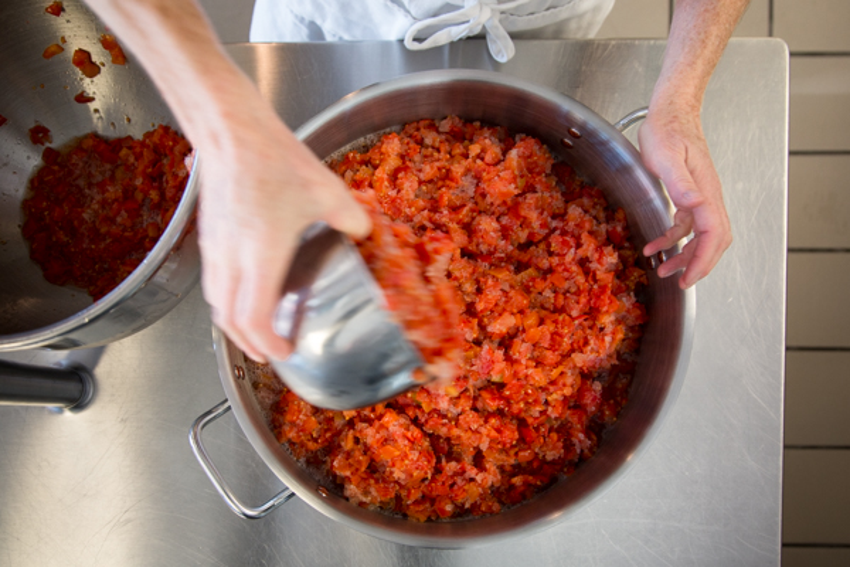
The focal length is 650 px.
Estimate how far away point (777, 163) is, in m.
0.745
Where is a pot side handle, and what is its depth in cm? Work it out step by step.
Location: (217, 475)
Edge pixels: (194, 421), (261, 516)
Span in the image = sqrt((261 - 194)^2 + (516 - 421)^2) = 116 px
Physical span: about 11.1 cm
Depth = focal length * physical span / span in the image = 650 * 11.1 / 116 = 62.2 cm
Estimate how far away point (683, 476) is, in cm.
73.1
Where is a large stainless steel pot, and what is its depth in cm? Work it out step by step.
Location: (619, 189)
Edge pixels: (398, 542), (573, 99)
Span in the image = sqrt((573 - 398)^2 + (542 - 99)^2) = 476 px
Physical span: about 45.7 cm
Depth = focal length * physical span / span in the image = 650 * 45.7 / 476 = 62.4 cm
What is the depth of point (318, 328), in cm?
46.4
